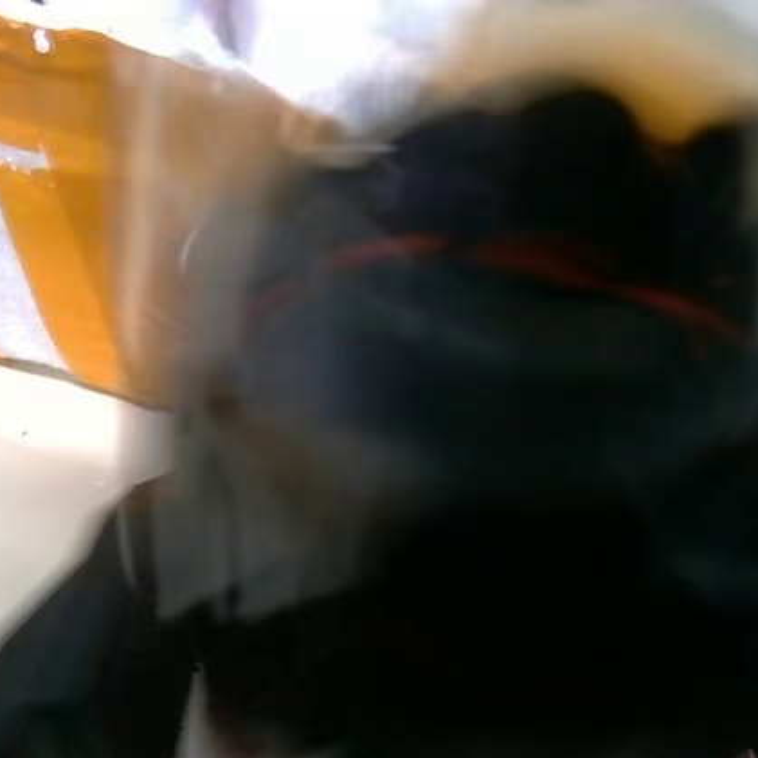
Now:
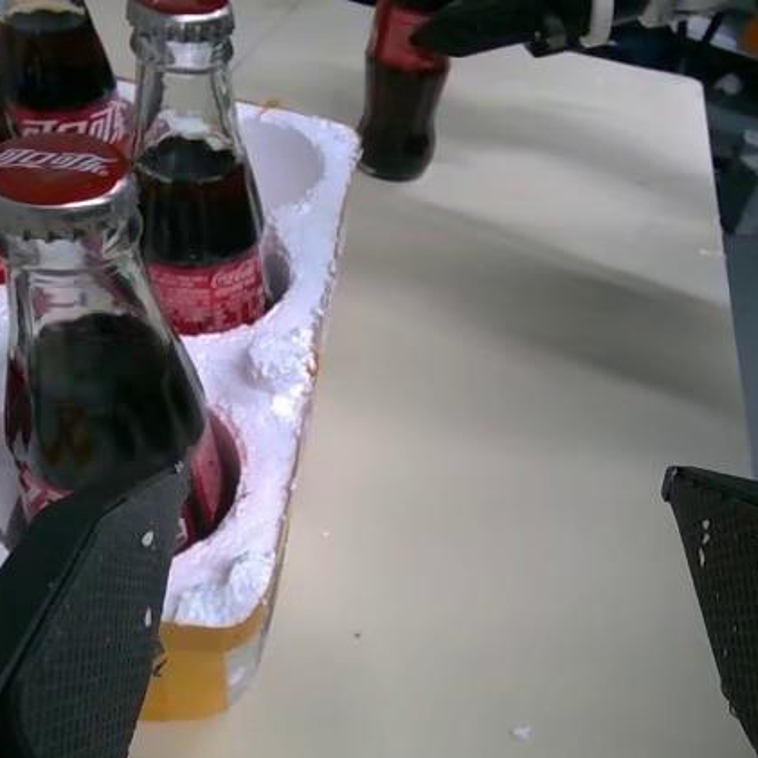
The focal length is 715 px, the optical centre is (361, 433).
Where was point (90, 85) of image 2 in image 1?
out of view
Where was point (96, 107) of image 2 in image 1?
out of view
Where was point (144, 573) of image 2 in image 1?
on the gripper
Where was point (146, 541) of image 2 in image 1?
on the gripper
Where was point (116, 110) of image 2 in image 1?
out of view
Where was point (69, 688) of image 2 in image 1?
on the gripper
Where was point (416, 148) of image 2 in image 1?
out of view
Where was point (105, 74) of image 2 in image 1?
out of view
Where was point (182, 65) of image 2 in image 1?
out of view
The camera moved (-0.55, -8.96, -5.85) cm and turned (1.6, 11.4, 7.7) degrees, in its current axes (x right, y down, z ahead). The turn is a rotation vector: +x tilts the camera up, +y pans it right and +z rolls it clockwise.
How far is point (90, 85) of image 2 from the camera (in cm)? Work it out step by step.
Same point in image 1: out of view, so can't triangulate
Depth by eye ≈ 28.4 cm
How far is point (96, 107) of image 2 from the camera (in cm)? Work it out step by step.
Same point in image 1: out of view, so can't triangulate
Depth by eye ≈ 28.8 cm
